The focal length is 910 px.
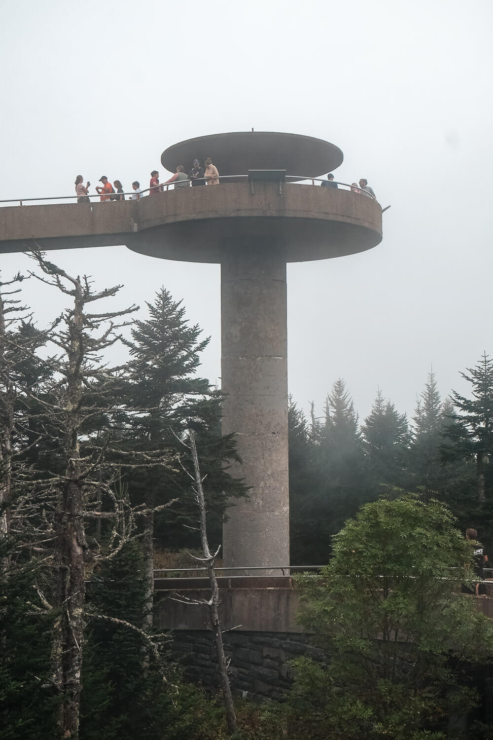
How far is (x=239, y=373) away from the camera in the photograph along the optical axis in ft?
91.6

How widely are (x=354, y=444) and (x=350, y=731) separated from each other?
33.3m

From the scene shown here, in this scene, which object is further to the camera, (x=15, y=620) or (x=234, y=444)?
(x=234, y=444)

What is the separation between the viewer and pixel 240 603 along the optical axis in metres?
24.8

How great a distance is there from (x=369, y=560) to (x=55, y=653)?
6388 mm

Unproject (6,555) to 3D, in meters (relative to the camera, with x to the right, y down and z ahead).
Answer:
(-4.31, 3.33, 16.34)

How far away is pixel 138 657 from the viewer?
71.2ft

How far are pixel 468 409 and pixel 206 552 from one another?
17.0 m

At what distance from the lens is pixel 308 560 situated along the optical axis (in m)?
39.5

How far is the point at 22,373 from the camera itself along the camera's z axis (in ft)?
99.5

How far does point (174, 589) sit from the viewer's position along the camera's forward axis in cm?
2625

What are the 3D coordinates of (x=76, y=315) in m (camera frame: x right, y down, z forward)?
(-3.16, -1.01, 16.95)

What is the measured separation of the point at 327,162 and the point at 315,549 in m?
17.4

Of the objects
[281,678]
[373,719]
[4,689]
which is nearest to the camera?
[4,689]

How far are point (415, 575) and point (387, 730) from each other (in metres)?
2.97

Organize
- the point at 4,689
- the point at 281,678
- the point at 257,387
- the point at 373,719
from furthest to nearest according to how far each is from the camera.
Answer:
the point at 257,387, the point at 281,678, the point at 373,719, the point at 4,689

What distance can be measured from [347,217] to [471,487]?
1283 centimetres

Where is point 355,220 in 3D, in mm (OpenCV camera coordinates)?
(3356, -4604, 28109)

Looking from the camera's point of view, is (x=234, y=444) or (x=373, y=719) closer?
(x=373, y=719)

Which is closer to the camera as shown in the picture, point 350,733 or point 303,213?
point 350,733

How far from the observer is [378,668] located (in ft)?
62.7

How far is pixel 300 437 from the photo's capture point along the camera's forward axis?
146 feet

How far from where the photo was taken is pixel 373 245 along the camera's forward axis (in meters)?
30.8
